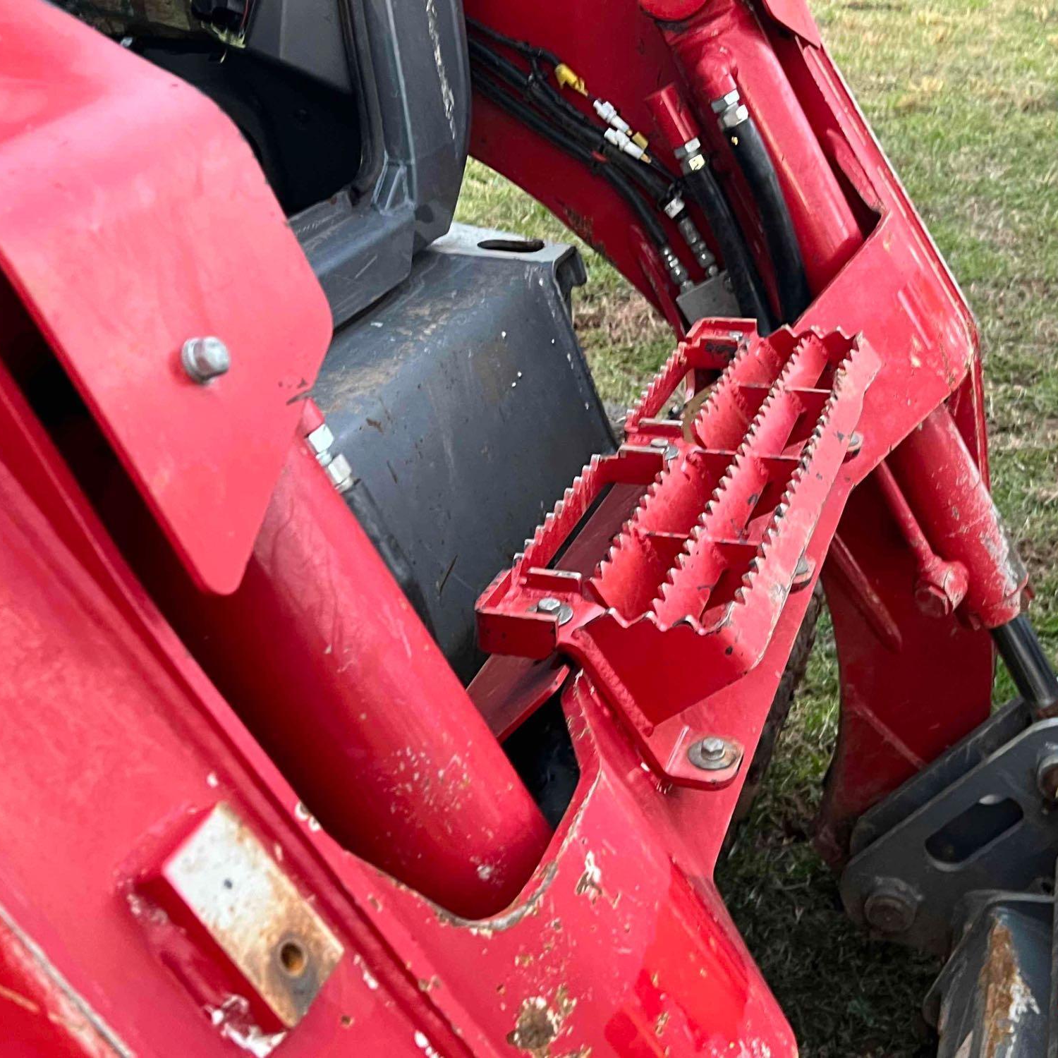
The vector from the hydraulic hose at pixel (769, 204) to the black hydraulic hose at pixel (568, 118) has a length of 0.8 ft.
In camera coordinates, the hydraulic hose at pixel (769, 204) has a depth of 6.4 ft.
